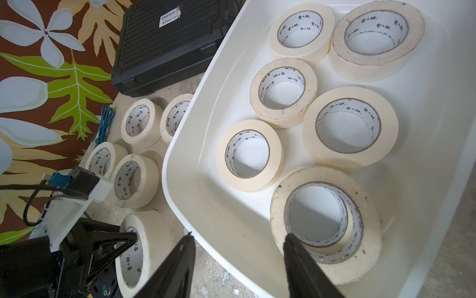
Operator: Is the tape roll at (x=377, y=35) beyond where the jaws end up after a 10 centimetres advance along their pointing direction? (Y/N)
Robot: Y.
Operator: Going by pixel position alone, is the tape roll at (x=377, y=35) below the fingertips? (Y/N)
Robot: N.
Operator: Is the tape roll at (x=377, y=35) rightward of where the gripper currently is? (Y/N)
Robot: Y.
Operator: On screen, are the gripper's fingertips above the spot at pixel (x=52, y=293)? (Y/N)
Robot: Y.
